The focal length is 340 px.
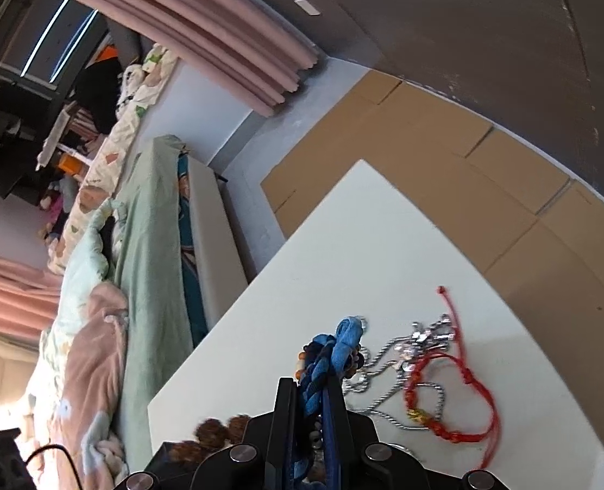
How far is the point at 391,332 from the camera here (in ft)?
0.66

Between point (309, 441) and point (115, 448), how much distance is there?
0.52 metres

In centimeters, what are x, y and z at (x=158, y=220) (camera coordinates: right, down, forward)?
(-40.2, -8.2, 88.8)

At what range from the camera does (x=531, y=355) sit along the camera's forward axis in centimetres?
13.3

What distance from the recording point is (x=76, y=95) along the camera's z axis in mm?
1499

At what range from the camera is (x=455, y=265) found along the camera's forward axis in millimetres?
188

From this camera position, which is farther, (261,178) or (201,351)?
(261,178)

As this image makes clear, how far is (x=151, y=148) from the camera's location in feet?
4.29

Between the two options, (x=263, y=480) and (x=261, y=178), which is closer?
(x=263, y=480)

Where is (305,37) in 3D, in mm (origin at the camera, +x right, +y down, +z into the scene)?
(14, -1042, 1430)

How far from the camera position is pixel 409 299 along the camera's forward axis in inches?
7.98

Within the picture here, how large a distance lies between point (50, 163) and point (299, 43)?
144.6cm

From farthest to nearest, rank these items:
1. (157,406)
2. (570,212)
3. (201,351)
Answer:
(570,212) → (157,406) → (201,351)

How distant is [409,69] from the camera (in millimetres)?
890

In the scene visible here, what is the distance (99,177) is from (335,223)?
66.22 inches

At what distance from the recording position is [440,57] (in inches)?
26.01

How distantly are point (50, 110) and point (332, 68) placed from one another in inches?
81.55

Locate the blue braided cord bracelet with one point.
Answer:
(332,358)
